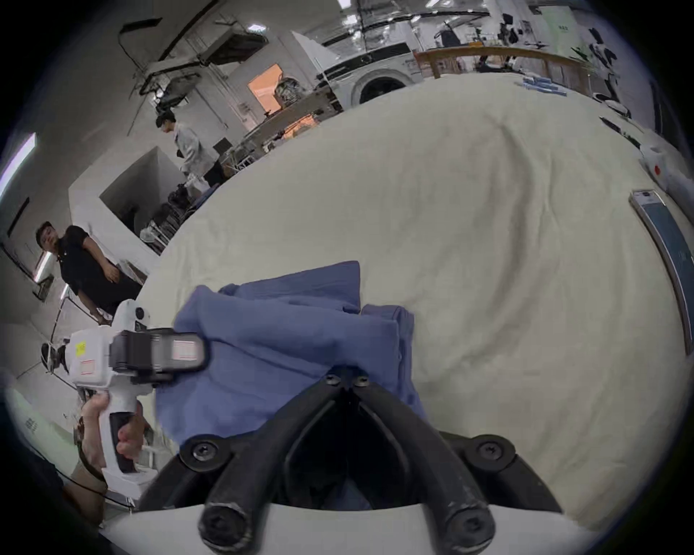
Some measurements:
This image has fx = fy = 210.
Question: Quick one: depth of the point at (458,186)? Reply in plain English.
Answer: 6.0 inches or so.

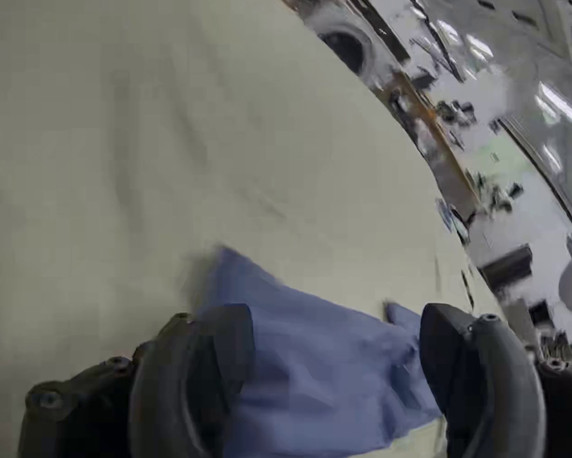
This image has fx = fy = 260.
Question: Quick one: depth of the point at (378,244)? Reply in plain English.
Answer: 14.5 inches or so.

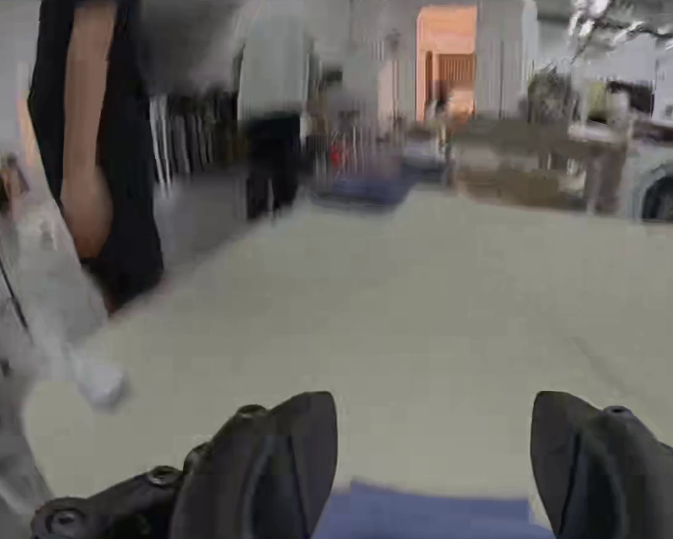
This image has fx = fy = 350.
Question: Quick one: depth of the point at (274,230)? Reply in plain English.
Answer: 35.0 inches or so.

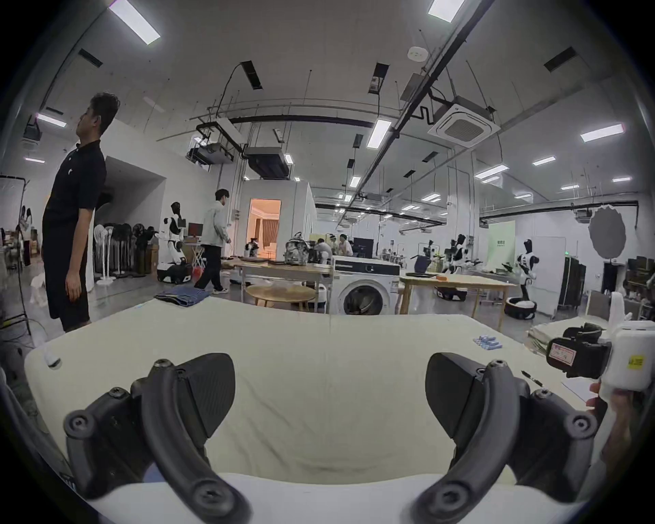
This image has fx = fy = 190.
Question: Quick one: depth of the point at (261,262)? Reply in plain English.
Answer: 71.7 inches or so.

